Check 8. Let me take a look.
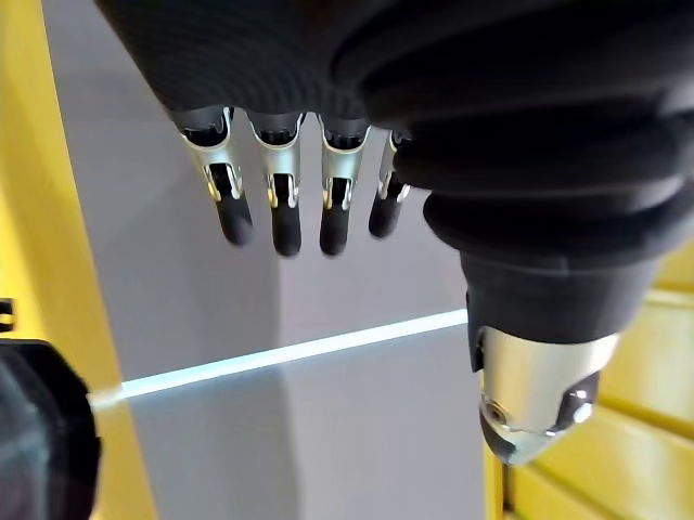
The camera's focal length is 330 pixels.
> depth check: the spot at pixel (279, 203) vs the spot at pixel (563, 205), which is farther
It's the spot at pixel (279, 203).
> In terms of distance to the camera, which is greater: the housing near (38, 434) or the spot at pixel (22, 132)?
The spot at pixel (22, 132), by depth.
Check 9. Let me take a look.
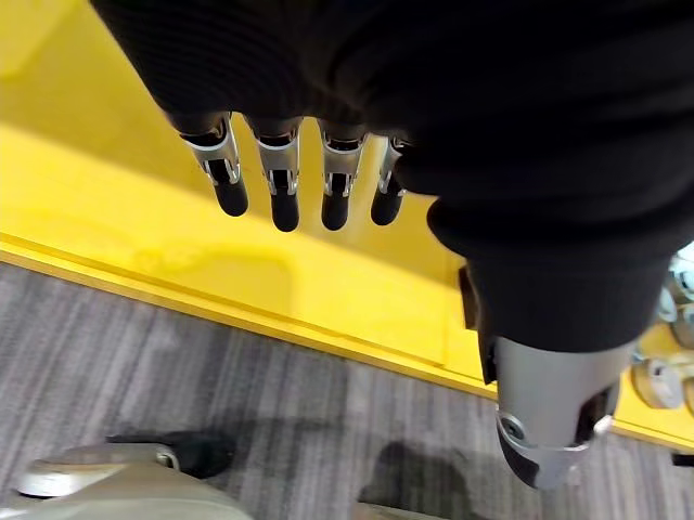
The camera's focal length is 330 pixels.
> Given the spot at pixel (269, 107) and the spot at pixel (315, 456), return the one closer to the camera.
The closer one is the spot at pixel (269, 107).
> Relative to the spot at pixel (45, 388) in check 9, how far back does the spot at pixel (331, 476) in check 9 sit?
About 11 cm further away.
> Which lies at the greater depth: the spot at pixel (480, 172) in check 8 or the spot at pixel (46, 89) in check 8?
Probably the spot at pixel (46, 89) in check 8.
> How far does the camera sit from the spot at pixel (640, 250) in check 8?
Close to 6 cm.
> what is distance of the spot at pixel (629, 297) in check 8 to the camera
8 cm or so.
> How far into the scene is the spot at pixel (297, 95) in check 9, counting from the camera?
It's 7 cm away.
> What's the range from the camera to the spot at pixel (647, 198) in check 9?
The camera is 4 cm from the spot at pixel (647, 198) in check 9.
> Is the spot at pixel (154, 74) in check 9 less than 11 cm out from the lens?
Yes.
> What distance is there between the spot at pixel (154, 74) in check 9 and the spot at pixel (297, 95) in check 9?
~3 cm
